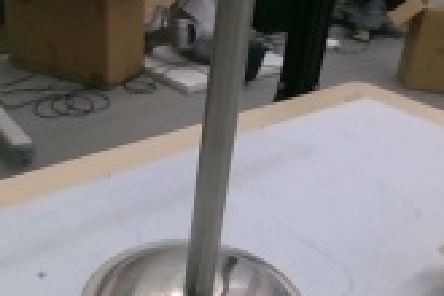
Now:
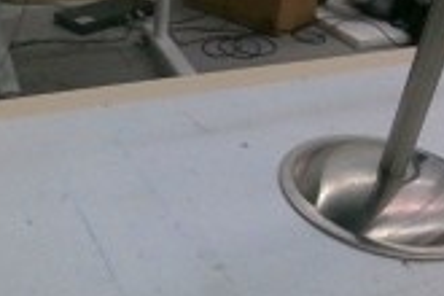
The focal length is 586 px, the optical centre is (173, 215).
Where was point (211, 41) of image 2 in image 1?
[42, 102]
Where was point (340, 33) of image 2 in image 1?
[169, 81]
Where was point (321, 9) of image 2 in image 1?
[148, 59]
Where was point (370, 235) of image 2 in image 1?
out of view
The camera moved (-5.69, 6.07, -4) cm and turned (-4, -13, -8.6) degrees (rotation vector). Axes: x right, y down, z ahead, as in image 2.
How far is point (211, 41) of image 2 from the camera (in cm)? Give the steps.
In image 1: (42, 102)
Lens distortion: small
Without the rotation = (42, 102) rotated by (4, 13, 8.6) degrees = (197, 53)
Parallax in x = 197 - 211 = -14 px
Pixels from centre = 197 - 173 = 24 px
Depth = (focal length * move right - pixels from centre * move ahead) / parallax = (586 * (-5.69) - 24 * (-4)) / (-14) = (-3334.34 - (-96)) / (-14) = -3238.34 / (-14) = 231.3 cm
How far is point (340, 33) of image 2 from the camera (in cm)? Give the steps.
In image 1: (169, 81)
Lens distortion: small
Without the rotation = (169, 81) rotated by (4, 13, 8.6) degrees = (329, 44)
Parallax in x = 329 - 340 = -11 px
Pixels from centre = 329 - 173 = 156 px
Depth = (focal length * move right - pixels from centre * move ahead) / parallax = (586 * (-5.69) - 156 * (-4)) / (-11) = (-3334.34 - (-624)) / (-11) = -2710.34 / (-11) = 246.4 cm
